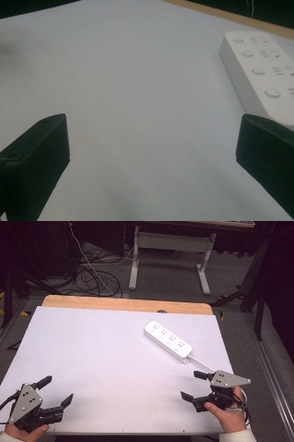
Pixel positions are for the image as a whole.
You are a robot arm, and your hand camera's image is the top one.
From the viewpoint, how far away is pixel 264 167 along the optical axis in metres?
0.083

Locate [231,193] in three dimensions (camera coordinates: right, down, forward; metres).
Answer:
(0.071, 0.070, 0.175)

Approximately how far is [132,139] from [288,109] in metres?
0.153

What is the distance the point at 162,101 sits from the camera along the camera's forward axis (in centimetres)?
25.8

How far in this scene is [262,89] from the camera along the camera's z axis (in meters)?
0.224

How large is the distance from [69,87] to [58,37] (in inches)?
7.43

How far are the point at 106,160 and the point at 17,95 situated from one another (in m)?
0.172

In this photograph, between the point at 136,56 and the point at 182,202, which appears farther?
the point at 136,56

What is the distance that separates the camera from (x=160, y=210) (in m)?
0.162

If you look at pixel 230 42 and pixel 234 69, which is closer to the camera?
pixel 234 69

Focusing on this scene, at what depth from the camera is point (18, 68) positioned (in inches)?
12.37

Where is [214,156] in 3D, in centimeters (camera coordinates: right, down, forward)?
(6.5, 4.4, 20.1)

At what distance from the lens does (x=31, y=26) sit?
0.443 metres

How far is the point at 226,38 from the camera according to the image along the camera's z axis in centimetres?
31.4

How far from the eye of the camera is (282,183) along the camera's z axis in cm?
7.6

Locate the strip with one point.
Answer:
(275, 83)

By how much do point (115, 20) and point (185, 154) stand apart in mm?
383

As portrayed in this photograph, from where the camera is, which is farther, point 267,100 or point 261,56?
point 261,56
